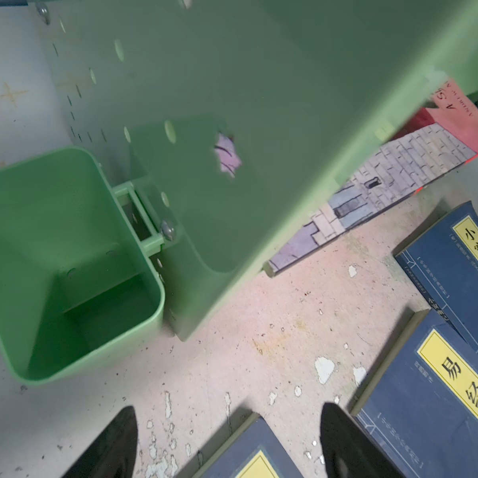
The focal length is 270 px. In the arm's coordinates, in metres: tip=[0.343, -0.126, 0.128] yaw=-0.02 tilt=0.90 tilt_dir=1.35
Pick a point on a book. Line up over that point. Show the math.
Book: pixel (462, 274)
Where the gripper would land: (186, 402)
Offset right in the image ≈ 0.301 m
Offset up in the image ≈ 0.115 m
Image right, in the arm's axes = (cos(yaw), sin(yaw)) = (cos(-0.02), sin(-0.02)) = (1.000, -0.020)
Image up, in the arm's axes = (-sin(yaw), cos(yaw)) = (0.020, 1.000)
Move = offset right × image right + offset up × image up = 0.301 × (1.000, -0.020) + 0.115 × (0.020, 1.000) = (0.303, 0.109) m
Goal = tip + move = (0.343, -0.126) + (0.303, 0.109) = (0.646, -0.017) m
Length of the move = √(0.303² + 0.109²) = 0.322 m
Lined up before the move (within 0.02 m)? 0.322 ≥ 0.02, so no
